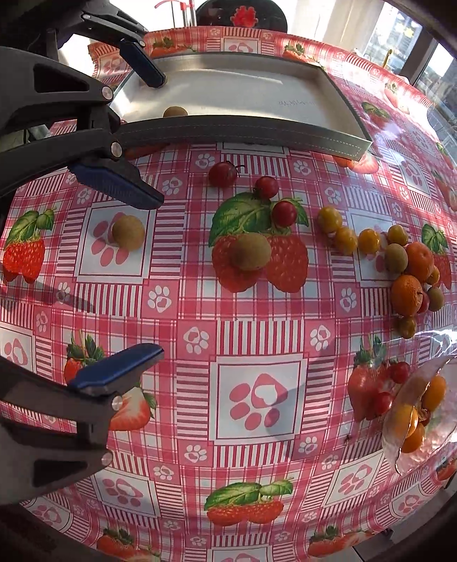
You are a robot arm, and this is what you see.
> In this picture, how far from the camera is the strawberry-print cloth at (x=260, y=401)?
5.5 in from the camera.
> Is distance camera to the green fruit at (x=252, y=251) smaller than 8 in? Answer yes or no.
Yes.
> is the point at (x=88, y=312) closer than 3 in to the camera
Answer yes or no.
No.
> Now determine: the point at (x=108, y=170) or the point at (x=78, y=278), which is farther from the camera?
The point at (x=78, y=278) is more distant.
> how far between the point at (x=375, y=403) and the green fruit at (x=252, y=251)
Around 6.9 in.
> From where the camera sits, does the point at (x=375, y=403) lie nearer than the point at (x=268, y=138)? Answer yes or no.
Yes.
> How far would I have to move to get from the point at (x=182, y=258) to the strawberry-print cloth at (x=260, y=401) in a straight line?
They're about 4.9 in apart.
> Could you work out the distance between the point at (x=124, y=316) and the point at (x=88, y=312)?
That's roughly 1.4 in.
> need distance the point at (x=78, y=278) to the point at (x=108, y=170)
Somewhere around 5.1 in.
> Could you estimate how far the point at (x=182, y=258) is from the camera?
Roughly 6.5 in.
